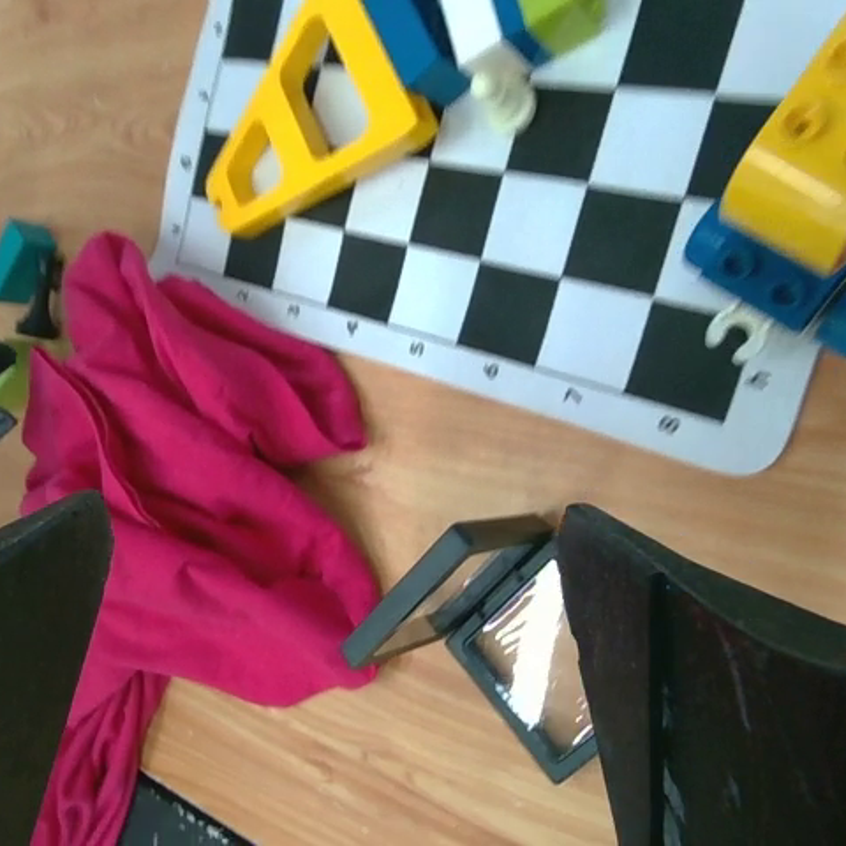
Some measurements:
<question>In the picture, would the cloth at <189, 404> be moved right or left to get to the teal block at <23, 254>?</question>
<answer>Left</answer>
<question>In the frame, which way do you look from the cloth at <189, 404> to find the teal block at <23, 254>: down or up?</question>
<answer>Up</answer>
